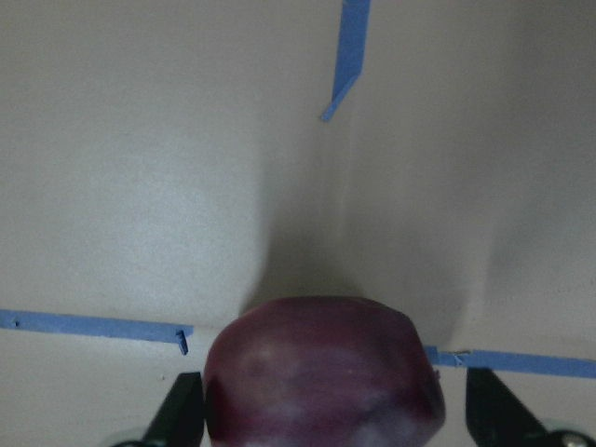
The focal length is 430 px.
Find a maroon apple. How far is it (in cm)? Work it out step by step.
Pixel: (313, 372)
Edge pixels: (204, 372), (433, 372)
Size in pixels = 433 - 204 = 229 px
True size ~ 8.3 cm
Depth = focal length * true size / size in pixels = 430 * 8.3 / 229 = 15.6 cm
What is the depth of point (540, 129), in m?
0.17
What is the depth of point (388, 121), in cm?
16.6
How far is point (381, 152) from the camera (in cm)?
17.0
